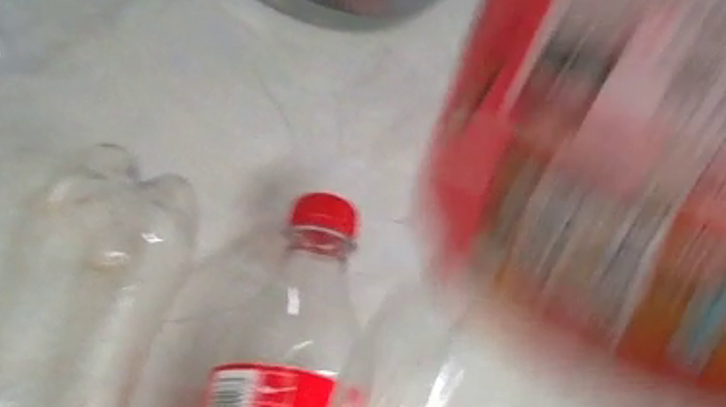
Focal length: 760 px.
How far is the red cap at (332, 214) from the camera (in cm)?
32.1
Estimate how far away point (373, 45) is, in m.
0.428
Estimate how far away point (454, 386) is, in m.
0.381
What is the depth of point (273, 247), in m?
0.348
